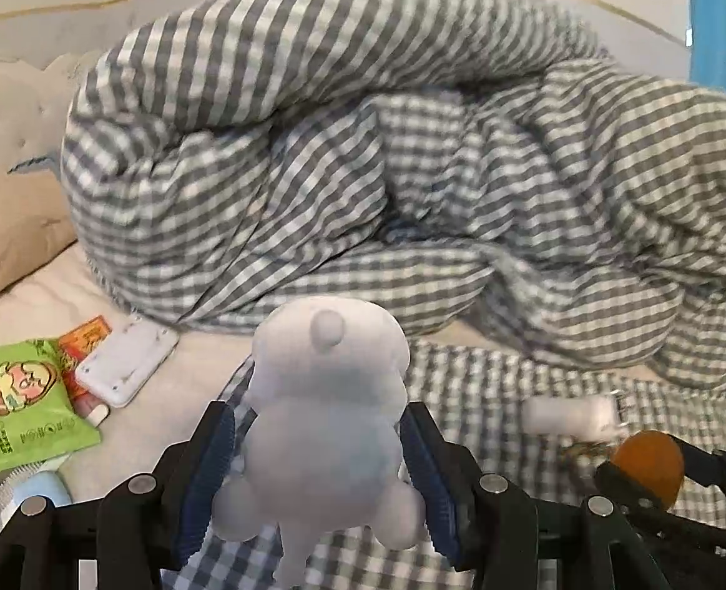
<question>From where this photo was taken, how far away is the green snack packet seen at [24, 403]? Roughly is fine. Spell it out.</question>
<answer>Twenty-one centimetres.</answer>
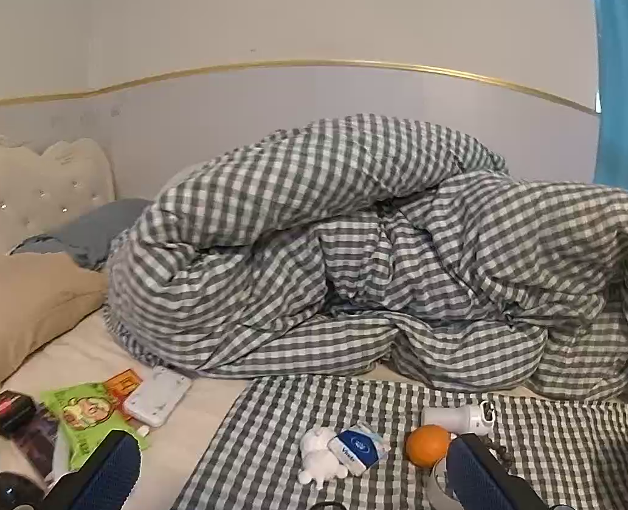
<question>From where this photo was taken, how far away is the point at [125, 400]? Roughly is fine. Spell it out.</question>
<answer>Forty-four centimetres.</answer>
